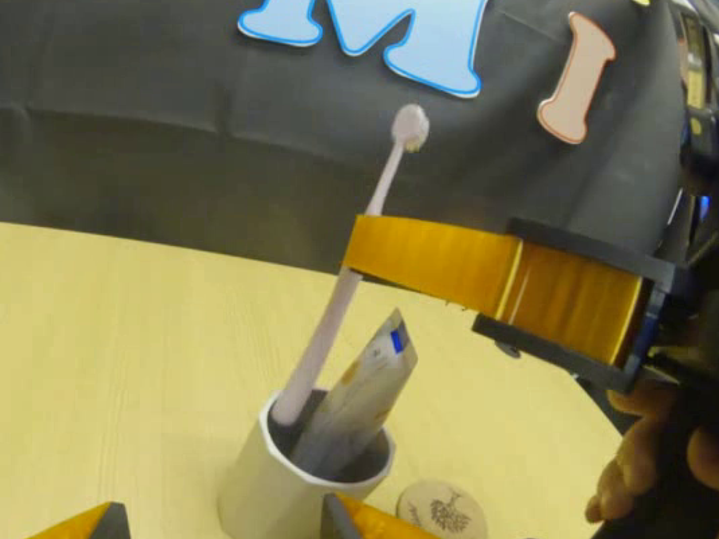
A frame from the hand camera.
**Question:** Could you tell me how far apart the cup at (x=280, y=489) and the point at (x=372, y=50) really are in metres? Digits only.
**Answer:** 0.649

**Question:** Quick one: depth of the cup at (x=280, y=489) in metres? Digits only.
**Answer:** 0.202

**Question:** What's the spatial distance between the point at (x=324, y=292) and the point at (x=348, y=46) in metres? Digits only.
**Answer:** 0.432

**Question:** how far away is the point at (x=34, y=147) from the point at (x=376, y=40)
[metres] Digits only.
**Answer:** 0.546

